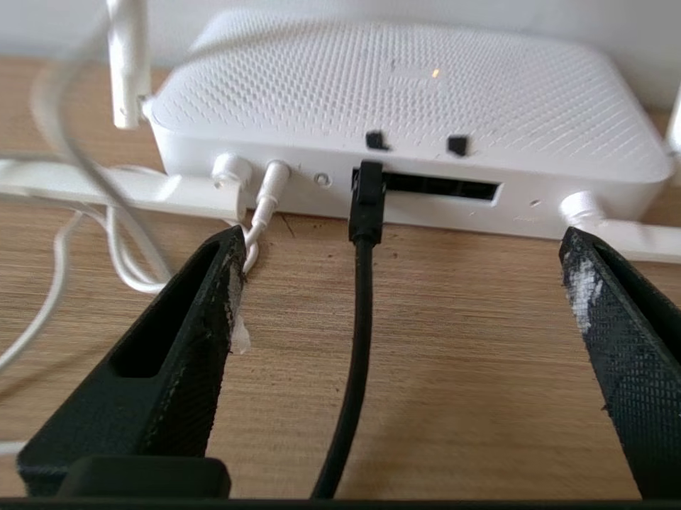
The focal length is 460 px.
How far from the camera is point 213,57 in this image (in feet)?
0.69

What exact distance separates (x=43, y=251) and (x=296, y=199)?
98 millimetres

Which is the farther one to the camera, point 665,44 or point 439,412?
point 665,44

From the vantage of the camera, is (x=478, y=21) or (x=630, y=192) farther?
(x=478, y=21)

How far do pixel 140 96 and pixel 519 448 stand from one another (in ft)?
0.66

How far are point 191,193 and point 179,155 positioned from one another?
23 millimetres

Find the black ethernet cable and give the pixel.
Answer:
(360, 305)

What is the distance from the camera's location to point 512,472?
0.13 metres

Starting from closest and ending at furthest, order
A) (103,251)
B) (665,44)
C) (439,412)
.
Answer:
(439,412) → (103,251) → (665,44)

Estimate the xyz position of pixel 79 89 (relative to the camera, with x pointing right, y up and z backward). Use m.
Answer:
(-0.141, 0.090, -0.259)

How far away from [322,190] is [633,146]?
12.8 cm

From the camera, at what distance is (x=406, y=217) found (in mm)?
193

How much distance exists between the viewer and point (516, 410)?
0.14 metres

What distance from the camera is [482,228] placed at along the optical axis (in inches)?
7.57

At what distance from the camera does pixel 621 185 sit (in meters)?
0.17

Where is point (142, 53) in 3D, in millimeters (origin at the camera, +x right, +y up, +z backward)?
(-82, 83, -197)

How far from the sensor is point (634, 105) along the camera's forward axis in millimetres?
202

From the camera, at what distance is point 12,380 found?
148 millimetres
